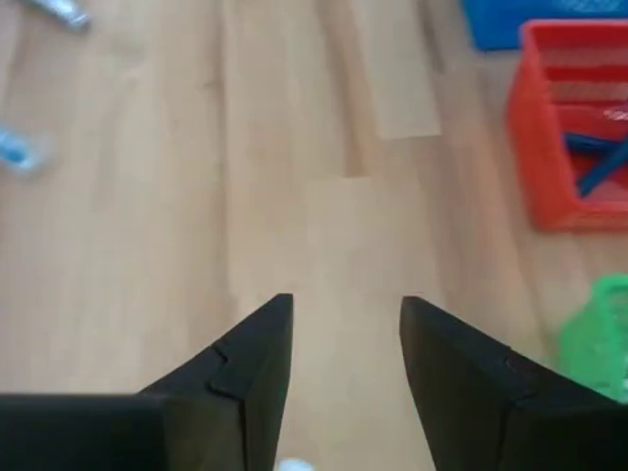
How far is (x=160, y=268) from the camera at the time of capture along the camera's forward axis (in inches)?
8.95

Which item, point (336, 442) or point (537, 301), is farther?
point (537, 301)

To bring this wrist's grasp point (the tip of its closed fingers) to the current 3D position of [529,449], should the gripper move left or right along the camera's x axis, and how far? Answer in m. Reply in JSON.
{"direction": "right", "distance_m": 0.017}

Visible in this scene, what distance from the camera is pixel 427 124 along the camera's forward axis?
0.27 m

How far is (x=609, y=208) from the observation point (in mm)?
186

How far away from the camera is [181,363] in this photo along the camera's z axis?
210 mm

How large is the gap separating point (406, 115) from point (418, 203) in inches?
2.43

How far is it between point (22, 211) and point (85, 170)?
40 mm

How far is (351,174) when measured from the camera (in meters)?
0.25

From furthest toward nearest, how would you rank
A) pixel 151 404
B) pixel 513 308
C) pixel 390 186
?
pixel 390 186 → pixel 513 308 → pixel 151 404

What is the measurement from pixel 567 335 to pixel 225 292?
0.17 meters

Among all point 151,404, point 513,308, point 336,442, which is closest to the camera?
point 151,404

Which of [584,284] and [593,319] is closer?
[593,319]

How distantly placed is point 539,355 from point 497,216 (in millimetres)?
79

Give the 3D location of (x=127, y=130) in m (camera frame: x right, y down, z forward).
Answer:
(-0.114, -0.064, 0.259)

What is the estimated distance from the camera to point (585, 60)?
0.24 metres

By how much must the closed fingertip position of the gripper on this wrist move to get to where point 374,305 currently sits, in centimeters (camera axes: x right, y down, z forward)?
(2.1, 1.8, 11.4)

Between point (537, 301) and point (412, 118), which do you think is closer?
point (537, 301)

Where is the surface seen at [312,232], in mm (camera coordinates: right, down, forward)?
(-1, -2, 238)

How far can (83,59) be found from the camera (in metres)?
0.28

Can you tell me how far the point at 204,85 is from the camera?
10.77 inches

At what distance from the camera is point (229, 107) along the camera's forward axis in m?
0.27

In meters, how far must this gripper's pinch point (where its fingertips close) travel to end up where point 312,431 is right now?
0.12

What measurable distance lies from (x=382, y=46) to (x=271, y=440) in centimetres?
27.6

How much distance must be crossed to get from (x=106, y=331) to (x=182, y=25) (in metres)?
0.21

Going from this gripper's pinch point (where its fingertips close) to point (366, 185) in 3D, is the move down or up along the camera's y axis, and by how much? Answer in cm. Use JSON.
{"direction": "up", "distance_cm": 4.9}

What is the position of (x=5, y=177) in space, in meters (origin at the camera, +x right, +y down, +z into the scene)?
(-0.178, -0.034, 0.245)
